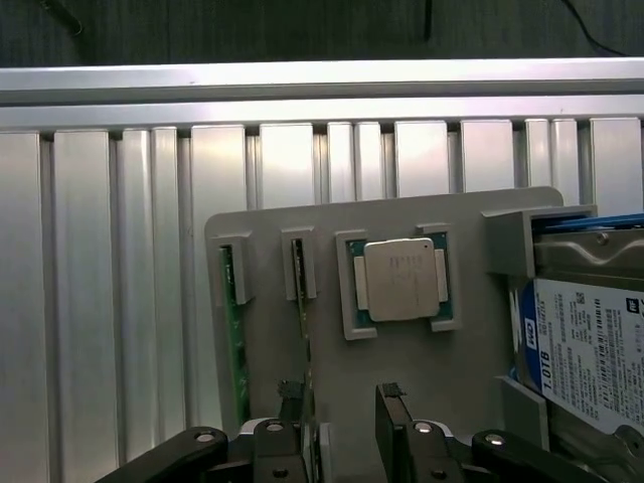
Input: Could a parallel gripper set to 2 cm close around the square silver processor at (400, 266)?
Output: No
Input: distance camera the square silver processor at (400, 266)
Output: About 21.2 cm
